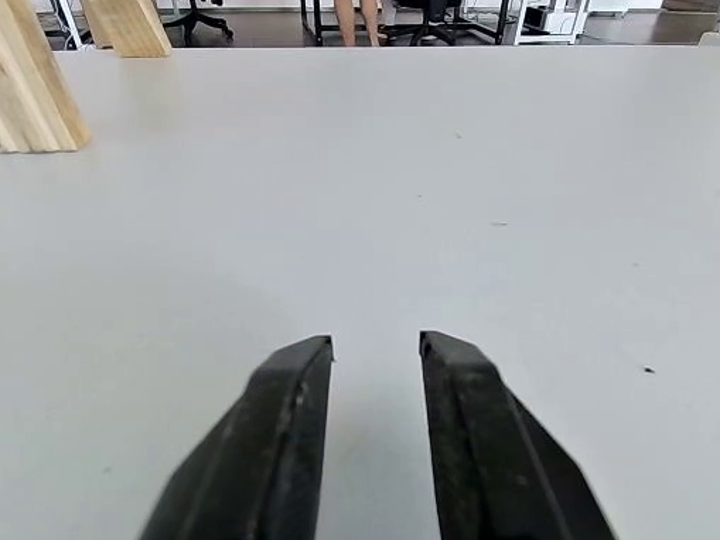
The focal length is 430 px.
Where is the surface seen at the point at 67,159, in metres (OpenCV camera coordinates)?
(-0.144, -0.054, 0.227)

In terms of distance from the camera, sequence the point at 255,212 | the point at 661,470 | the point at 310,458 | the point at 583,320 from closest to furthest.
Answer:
the point at 310,458, the point at 661,470, the point at 583,320, the point at 255,212

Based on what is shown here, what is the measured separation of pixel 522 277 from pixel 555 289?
0.039 ft

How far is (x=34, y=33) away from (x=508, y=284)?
0.799 ft

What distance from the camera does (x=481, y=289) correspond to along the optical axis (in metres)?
0.147

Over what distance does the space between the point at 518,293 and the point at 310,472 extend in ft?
0.337

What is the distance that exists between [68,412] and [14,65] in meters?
0.185

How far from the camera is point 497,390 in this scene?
6.7 cm

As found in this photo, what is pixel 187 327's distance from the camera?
0.444 ft

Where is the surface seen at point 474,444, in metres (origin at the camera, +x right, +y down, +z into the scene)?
(0.016, 0.025, 0.059)

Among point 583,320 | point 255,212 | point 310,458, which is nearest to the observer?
point 310,458

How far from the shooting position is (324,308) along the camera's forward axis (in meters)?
0.140

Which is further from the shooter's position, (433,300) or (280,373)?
(433,300)

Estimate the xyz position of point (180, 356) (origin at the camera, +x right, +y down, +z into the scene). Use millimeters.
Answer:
(-51, 25, 126)

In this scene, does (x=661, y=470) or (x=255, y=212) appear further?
(x=255, y=212)

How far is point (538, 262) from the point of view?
0.520ft

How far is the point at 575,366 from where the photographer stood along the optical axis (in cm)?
11.9

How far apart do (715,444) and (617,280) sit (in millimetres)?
64

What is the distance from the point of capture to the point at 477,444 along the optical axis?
5.9 centimetres

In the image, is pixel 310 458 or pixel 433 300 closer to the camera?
pixel 310 458

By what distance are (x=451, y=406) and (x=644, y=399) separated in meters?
0.079

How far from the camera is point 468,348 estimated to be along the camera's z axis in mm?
76

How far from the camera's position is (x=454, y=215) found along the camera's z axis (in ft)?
0.601
